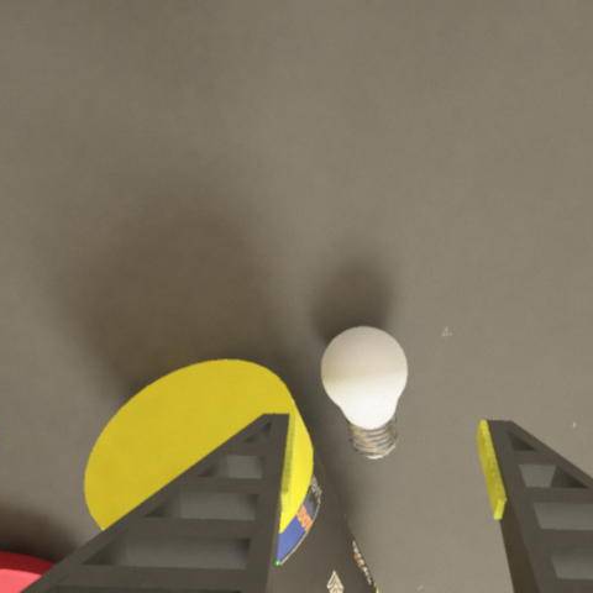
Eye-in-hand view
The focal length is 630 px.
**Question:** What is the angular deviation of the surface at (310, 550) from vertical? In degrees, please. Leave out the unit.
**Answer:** 47

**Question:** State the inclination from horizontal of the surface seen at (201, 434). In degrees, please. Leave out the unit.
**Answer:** 90

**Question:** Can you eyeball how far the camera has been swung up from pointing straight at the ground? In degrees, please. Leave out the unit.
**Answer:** 38

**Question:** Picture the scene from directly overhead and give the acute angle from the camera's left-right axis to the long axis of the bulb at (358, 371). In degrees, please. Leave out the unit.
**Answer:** 80

